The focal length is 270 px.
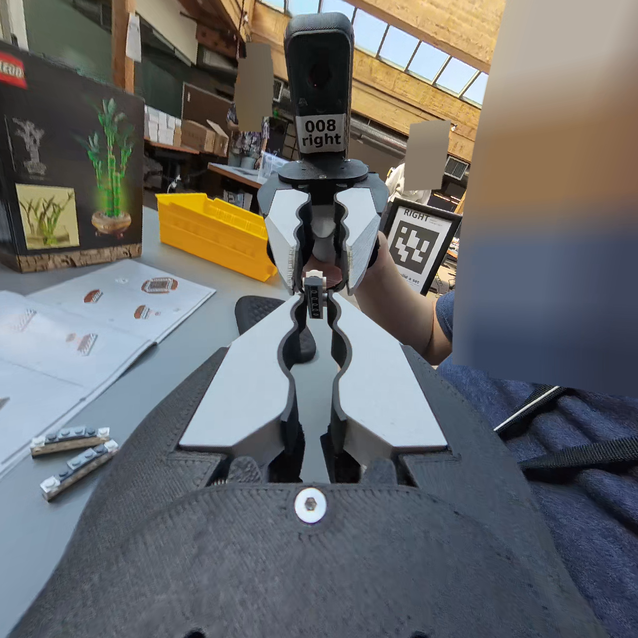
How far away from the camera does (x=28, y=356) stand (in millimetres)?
278

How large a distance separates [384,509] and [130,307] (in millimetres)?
459

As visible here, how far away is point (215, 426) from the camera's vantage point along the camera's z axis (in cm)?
6.9

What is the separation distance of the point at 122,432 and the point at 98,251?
364 millimetres

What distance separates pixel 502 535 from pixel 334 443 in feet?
0.137

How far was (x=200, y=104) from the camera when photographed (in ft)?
13.718

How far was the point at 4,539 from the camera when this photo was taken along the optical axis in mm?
171

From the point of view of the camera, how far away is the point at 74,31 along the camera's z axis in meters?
4.092

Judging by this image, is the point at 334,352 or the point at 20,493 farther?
the point at 20,493

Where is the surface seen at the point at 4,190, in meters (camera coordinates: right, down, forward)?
(-0.388, -0.158, 0.330)

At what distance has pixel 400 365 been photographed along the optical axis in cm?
8.7

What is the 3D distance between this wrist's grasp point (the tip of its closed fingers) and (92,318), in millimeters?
362

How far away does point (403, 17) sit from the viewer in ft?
10.628

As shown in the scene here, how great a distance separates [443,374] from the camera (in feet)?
0.994

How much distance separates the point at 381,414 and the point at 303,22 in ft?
0.755

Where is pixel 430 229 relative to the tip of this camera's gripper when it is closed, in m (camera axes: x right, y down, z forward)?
(0.382, -0.294, 0.765)

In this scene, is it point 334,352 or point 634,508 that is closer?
point 334,352

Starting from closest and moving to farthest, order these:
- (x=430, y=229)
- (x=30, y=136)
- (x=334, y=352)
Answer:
1. (x=334, y=352)
2. (x=30, y=136)
3. (x=430, y=229)

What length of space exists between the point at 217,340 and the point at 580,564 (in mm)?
410

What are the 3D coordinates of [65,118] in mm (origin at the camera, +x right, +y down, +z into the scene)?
(-333, -263, 352)

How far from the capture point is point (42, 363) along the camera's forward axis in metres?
0.277

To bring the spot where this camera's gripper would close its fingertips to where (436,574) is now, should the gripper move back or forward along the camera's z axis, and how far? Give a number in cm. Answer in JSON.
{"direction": "back", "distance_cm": 11.1}

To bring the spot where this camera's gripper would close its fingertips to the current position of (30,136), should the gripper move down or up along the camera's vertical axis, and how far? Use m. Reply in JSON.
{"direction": "up", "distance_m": 0.211}

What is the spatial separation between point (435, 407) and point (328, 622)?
0.050m

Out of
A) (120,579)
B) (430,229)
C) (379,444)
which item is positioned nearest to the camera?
(120,579)

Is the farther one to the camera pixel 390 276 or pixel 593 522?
pixel 390 276

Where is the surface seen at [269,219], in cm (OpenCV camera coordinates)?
(-3.1, -6.3, 17.1)
